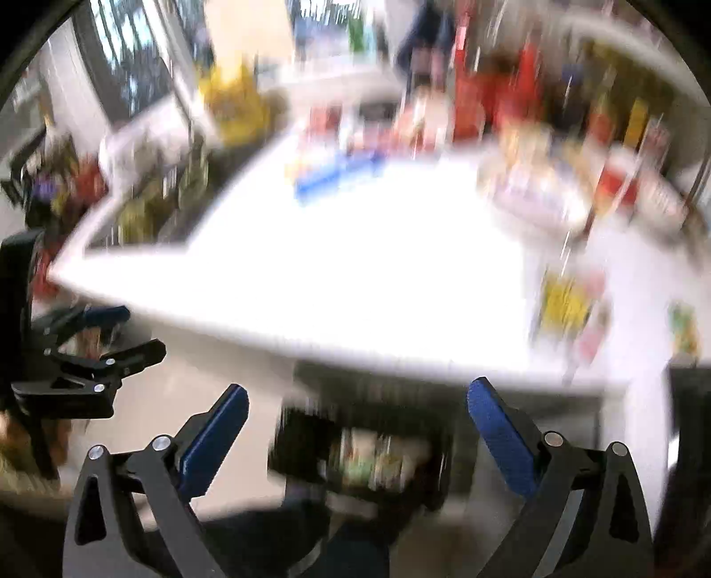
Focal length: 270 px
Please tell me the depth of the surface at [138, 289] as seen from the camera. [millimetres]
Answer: 305 millimeters
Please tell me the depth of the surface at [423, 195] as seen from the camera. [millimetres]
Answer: 291 millimeters
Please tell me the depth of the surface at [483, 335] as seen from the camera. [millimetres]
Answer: 195 millimeters
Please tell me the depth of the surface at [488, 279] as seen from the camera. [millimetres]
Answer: 220 millimeters
